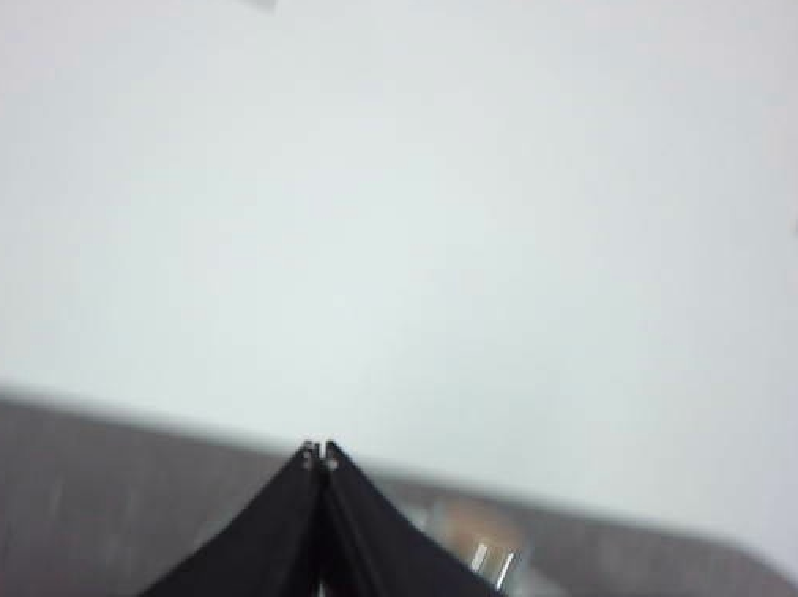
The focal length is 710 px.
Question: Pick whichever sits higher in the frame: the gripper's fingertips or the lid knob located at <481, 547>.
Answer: the gripper's fingertips

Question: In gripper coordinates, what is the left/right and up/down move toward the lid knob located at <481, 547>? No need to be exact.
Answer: right 0.07 m, down 0.14 m

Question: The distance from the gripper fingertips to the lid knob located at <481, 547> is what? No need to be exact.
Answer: 0.22 m

